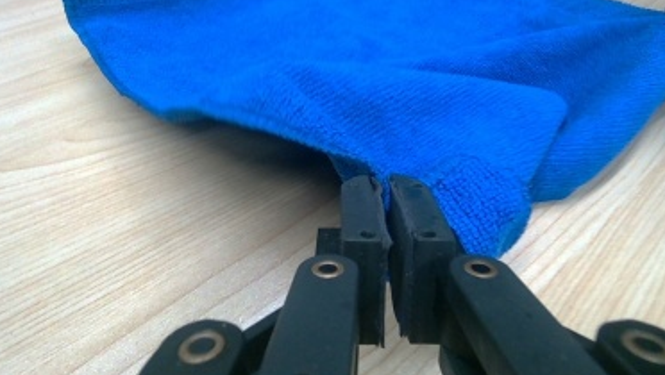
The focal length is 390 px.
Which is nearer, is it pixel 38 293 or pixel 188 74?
pixel 38 293

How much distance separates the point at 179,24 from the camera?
0.223 metres

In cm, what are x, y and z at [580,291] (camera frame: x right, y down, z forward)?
(9.4, 4.0, 14.5)

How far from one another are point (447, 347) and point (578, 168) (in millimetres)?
131

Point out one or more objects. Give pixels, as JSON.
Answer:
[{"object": "cloth", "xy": [374, 70]}]

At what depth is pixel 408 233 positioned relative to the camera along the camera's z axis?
7.9 centimetres

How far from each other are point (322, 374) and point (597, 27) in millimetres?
202

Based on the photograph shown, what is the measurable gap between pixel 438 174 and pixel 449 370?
7.1 cm

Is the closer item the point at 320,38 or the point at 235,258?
the point at 235,258

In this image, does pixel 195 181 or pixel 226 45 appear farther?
pixel 226 45

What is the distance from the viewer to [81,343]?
13.0 cm

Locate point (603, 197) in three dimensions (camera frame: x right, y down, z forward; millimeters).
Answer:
(123, 4, 172)

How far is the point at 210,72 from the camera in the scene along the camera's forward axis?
0.201 meters

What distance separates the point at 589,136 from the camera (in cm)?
16.4

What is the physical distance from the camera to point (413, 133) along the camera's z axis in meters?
0.142

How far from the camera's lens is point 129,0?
0.733 feet

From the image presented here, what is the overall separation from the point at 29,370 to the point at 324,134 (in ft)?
0.395

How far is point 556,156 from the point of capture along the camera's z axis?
162 millimetres
